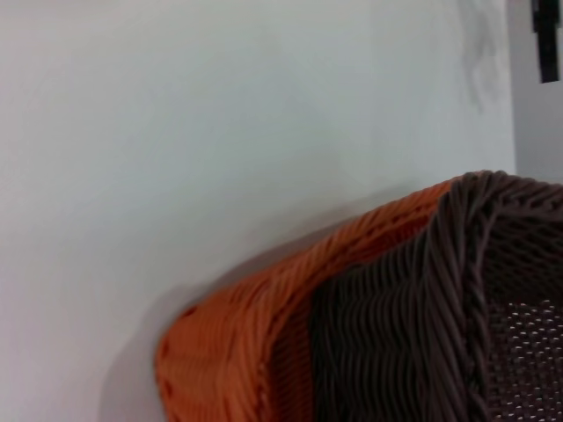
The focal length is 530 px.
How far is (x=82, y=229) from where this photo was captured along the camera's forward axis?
0.241m

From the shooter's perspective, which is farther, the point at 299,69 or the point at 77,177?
the point at 299,69

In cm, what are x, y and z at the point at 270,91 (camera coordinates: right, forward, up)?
(-1.1, 33.3, 7.5)

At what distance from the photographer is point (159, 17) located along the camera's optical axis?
0.879ft

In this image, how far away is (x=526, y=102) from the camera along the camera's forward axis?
71.9cm

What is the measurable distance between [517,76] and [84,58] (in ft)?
1.959

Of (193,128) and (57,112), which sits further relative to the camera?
(193,128)

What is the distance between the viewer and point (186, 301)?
28.8 centimetres

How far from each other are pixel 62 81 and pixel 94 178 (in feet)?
0.145

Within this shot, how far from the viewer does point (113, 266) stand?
10.00 inches

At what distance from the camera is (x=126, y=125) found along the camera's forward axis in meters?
0.256

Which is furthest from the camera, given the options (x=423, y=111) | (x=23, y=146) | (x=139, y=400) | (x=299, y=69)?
(x=423, y=111)

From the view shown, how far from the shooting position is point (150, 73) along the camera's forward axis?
10.45 inches

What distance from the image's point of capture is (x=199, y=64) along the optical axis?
28.8cm

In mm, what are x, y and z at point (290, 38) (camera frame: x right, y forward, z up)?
(2, 345, 112)

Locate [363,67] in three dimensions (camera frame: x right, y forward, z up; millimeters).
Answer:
(59, 412, 112)

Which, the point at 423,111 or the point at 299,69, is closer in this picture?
the point at 299,69

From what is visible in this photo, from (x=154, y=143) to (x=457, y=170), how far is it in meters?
0.380

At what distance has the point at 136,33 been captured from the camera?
0.847 feet

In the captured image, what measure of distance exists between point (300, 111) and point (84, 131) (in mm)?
156

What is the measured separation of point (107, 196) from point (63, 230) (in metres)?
0.026

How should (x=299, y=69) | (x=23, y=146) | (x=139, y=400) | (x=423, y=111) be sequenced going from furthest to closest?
1. (x=423, y=111)
2. (x=299, y=69)
3. (x=139, y=400)
4. (x=23, y=146)

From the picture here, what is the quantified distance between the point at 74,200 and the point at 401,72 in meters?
0.313
